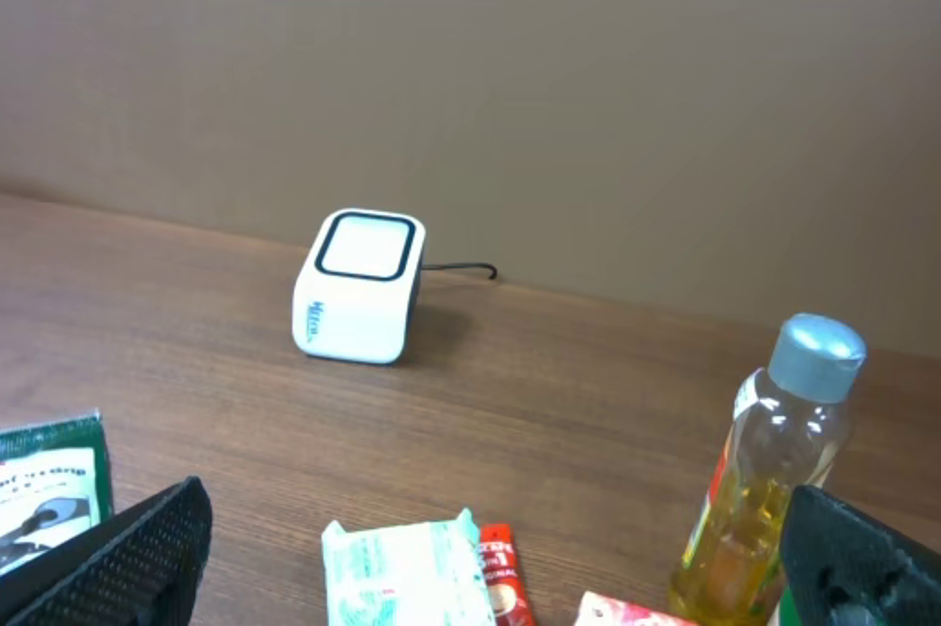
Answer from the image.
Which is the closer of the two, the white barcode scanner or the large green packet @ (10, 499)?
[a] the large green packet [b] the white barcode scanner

a

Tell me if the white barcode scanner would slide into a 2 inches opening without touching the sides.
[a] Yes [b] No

b

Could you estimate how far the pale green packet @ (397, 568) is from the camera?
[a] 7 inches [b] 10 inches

b

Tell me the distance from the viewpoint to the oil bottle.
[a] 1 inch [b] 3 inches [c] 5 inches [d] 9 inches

d

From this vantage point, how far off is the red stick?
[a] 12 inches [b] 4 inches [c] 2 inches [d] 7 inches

a

